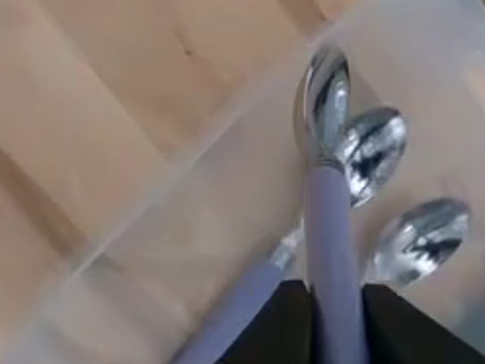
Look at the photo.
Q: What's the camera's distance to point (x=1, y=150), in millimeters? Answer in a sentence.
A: Point (x=1, y=150) is at a depth of 239 mm.
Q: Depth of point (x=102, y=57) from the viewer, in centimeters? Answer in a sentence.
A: Point (x=102, y=57) sits 24.7 cm from the camera.
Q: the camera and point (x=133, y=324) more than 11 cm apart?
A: yes
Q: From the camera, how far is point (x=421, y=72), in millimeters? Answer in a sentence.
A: Looking through the camera, point (x=421, y=72) is about 290 mm away.
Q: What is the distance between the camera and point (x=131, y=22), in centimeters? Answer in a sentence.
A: The estimated depth of point (x=131, y=22) from the camera is 24.9 cm.
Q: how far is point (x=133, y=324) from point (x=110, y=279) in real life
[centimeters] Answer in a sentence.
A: The real-world distance between point (x=110, y=279) and point (x=133, y=324) is approximately 2.1 cm.
